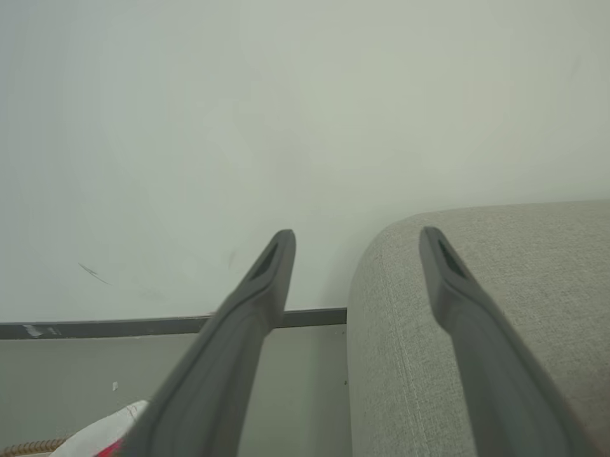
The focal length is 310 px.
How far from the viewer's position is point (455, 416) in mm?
173

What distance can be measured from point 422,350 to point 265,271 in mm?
172

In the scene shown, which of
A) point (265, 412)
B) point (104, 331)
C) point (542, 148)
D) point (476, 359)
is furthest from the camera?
point (104, 331)

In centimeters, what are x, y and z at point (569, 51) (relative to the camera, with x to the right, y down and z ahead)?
(31.4, -21.1, 33.3)

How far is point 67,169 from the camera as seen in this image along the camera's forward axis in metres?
0.48

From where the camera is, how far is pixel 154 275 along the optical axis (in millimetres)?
603

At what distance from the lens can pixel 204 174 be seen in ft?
1.55

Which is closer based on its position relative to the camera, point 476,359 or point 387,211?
point 476,359

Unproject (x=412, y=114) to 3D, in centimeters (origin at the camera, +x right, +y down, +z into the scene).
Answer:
(13.9, -14.8, 39.7)

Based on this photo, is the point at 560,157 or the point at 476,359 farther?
the point at 560,157

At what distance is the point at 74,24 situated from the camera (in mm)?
373

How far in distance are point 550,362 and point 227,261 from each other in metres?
0.49

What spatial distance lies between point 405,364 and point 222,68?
37.4cm

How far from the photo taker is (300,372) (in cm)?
58.3

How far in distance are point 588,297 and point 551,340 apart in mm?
53

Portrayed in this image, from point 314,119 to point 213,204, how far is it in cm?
20.6

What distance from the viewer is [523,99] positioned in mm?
370

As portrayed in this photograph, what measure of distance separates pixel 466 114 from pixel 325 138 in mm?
186

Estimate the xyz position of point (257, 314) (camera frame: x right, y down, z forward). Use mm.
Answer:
(-12, 22, 82)

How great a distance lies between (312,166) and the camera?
0.45 metres

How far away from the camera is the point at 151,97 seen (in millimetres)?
415

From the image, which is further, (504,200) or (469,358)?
(504,200)

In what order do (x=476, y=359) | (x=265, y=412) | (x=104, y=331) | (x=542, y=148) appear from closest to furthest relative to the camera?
1. (x=476, y=359)
2. (x=542, y=148)
3. (x=265, y=412)
4. (x=104, y=331)
